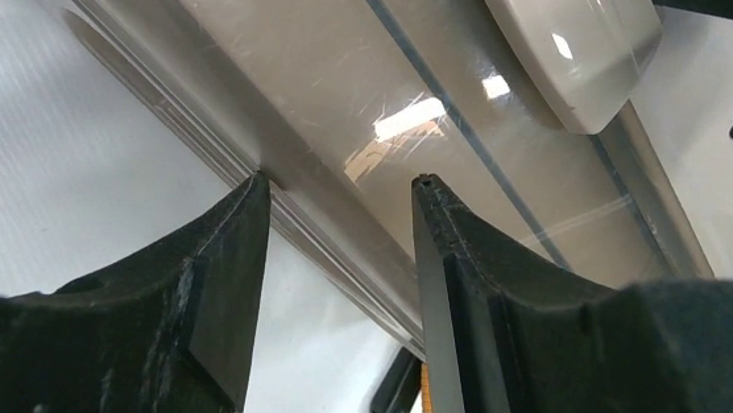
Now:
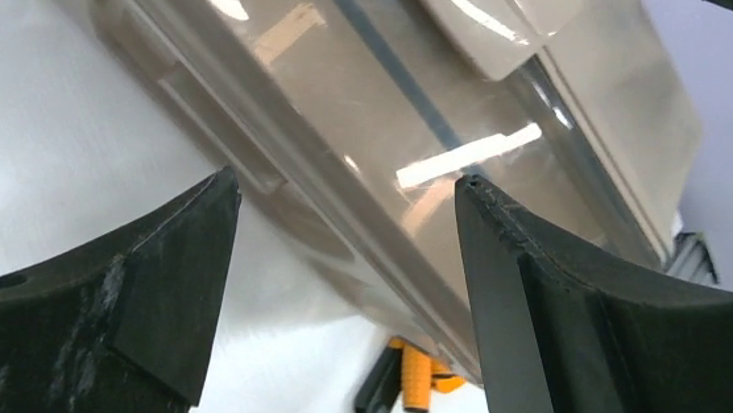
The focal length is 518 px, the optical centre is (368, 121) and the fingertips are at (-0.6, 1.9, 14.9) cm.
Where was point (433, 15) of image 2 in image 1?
[524, 52]
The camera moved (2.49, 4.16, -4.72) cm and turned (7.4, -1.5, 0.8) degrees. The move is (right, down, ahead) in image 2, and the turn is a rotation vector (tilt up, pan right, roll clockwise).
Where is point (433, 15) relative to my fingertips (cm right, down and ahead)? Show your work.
In image 1: (524, 52)
Lens distortion: small
Corrected for the turn = (524, 52) rotated by (-7.4, 1.5, -0.8) degrees = (537, 117)
Shift in x = 537 - 433 = 104 px
Pixels from centre = 537 - 368 = 169 px
Depth = (focal length × move right - pixels from centre × move ahead) / shift = (518 × 2.49 - 169 × (-4.72)) / 104 = (1289.82 - (-797.68)) / 104 = 2087.5 / 104 = 20.1 cm
Right of the camera = (x - centre x) × depth / focal length = (433 - 368) × 20.1 / 518 = 2.5 cm
Down from the camera = (y - centre y) × depth / focal length = (15 - 121) × 20.1 / 518 = -4.1 cm
Offset = (right, down, depth) - fingertips = (2.5, -4.1, 20.1) - (-0.6, 1.9, 14.9) = (3.1, -6.0, 5.2) cm
Between the fingers? no
